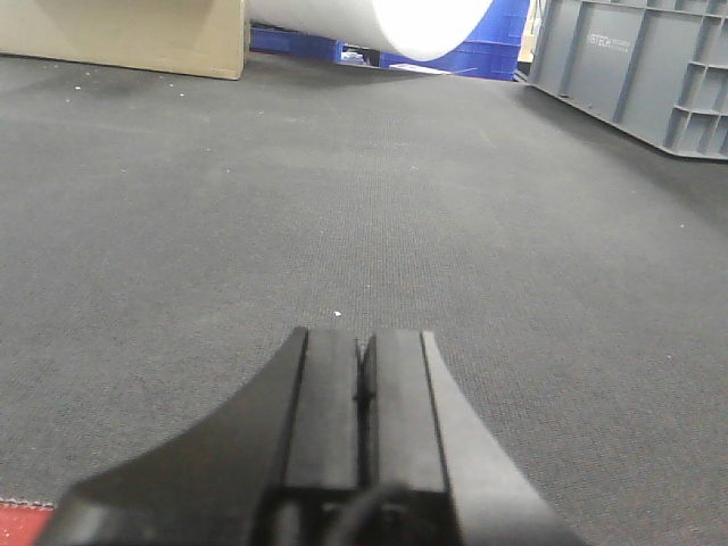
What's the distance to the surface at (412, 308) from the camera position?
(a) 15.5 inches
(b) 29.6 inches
a
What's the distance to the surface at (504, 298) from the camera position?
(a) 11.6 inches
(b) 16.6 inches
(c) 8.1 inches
b
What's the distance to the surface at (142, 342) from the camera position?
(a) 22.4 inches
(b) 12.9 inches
b
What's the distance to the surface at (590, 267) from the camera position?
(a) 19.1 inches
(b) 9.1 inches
a
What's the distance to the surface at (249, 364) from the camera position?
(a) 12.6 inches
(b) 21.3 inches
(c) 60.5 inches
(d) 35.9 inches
a
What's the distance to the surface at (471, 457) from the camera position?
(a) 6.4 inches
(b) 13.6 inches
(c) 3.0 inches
c
